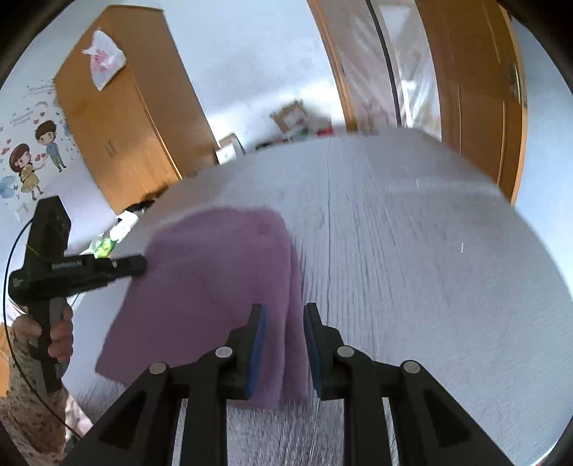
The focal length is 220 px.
What is the depth value of pixel x=245, y=182? Roughly is fine.
Answer: about 45 centimetres
Assess if the wooden wardrobe at x=133, y=118 is at a larger distance from the camera than pixel x=226, y=66. (yes/no)
Answer: no
nearer the camera? pixel x=361, y=256 or pixel x=267, y=132
Answer: pixel x=361, y=256
What distance separates pixel x=382, y=312 from the camera? Roughly is fine.
Answer: about 16 centimetres
Pixel x=401, y=287 and pixel x=458, y=169: how much farther off is the second one? Roughly is fine.
Answer: about 10 centimetres
Between the wooden wardrobe at x=133, y=118 and pixel x=361, y=256, what's the distance? Roughly is fine.
Answer: about 132 centimetres
